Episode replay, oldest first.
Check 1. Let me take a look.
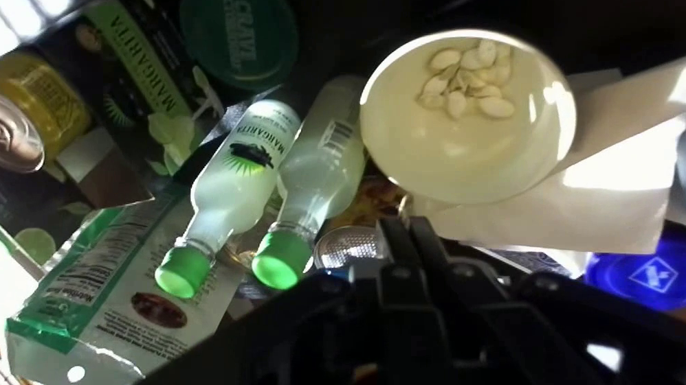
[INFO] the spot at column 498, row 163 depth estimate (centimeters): 31.5
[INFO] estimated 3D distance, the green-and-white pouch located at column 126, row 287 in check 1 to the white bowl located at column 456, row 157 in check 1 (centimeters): 26.0
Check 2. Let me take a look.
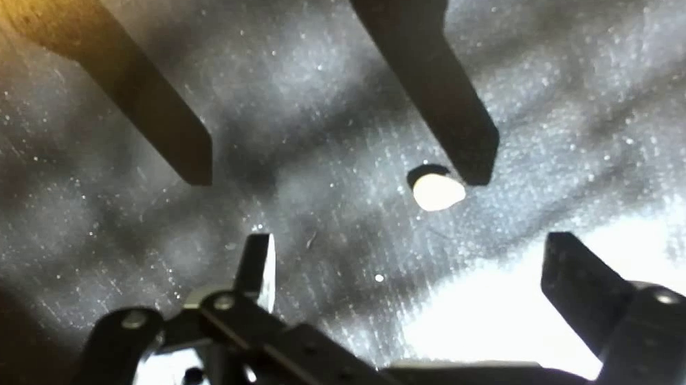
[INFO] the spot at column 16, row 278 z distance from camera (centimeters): 17.6
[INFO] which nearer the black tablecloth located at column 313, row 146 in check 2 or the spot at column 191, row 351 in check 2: spot at column 191, row 351 in check 2
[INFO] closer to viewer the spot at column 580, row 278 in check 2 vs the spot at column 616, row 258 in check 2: spot at column 580, row 278 in check 2
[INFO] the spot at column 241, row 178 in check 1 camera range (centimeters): 31.5
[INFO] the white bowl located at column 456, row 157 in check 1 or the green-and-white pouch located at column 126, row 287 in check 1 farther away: green-and-white pouch
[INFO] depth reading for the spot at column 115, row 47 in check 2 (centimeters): 14.6
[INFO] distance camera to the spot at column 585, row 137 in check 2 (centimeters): 16.7
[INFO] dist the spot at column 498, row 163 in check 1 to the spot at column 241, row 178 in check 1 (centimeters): 15.9
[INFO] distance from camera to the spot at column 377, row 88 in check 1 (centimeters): 28.3
